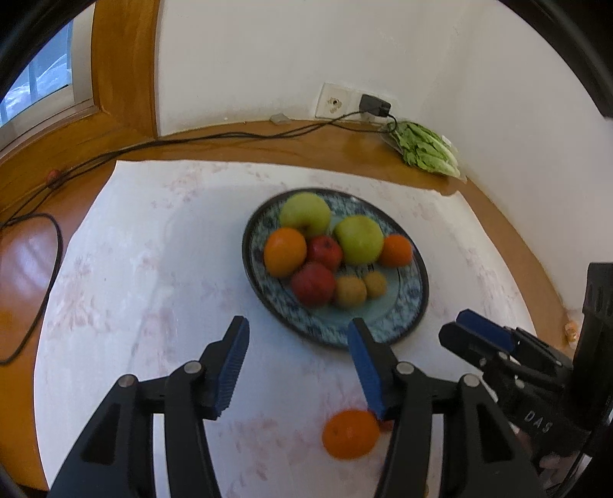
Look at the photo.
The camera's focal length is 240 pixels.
From where the picture was taken, the plate at x=415, y=307 is about 0.190 m away.
The distance between the lens and the white floral cloth at x=146, y=276 is 0.163 m.
Of pixel x=424, y=90 and pixel x=191, y=166, the camera is closer to pixel x=191, y=166.
A straight line from the plate at x=415, y=307 to the white floral cloth at x=146, y=276 would be 0.230 m long.
From the viewpoint of this photo, pixel x=263, y=120 is 0.405 m away.
The depth offset of pixel x=379, y=172 relative to pixel x=125, y=319 is 0.232 m.
